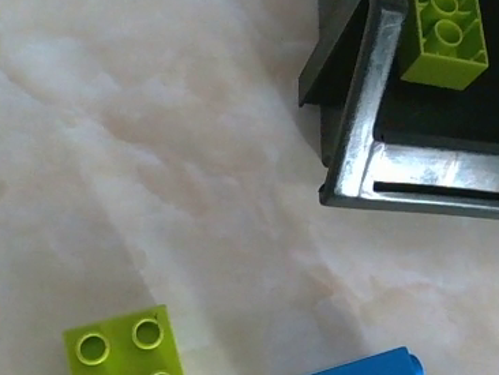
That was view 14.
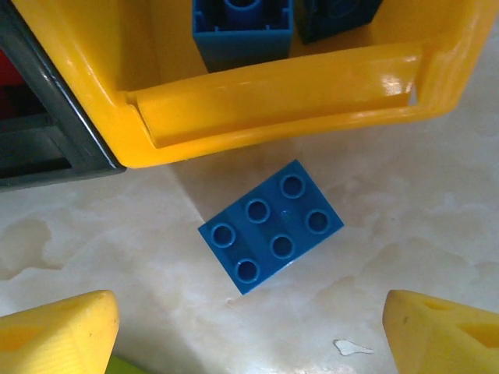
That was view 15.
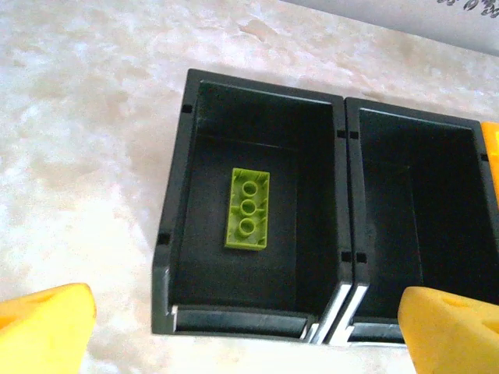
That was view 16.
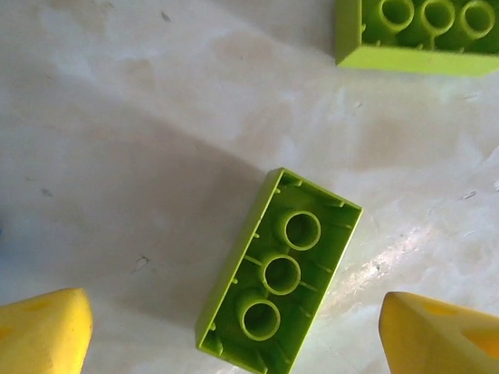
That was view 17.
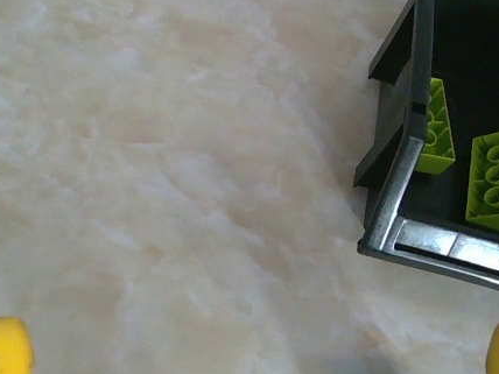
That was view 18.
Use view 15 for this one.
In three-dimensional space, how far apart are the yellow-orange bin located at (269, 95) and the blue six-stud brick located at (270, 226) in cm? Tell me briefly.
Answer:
My estimate is 4.8 centimeters.
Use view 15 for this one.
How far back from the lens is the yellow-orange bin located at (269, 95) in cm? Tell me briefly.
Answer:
Close to 9.8 centimeters.
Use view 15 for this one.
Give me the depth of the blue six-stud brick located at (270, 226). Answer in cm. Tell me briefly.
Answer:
Its depth is about 11.8 centimeters.
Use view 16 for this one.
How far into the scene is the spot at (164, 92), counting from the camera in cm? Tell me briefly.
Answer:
It's 30.1 centimeters away.
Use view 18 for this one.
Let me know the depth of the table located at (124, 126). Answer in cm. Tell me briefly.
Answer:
About 27.6 centimeters.
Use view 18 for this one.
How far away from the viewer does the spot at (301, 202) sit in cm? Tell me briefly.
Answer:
It's 27.2 centimeters away.
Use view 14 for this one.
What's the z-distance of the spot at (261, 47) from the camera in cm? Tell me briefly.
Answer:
It's about 23.4 centimeters away.
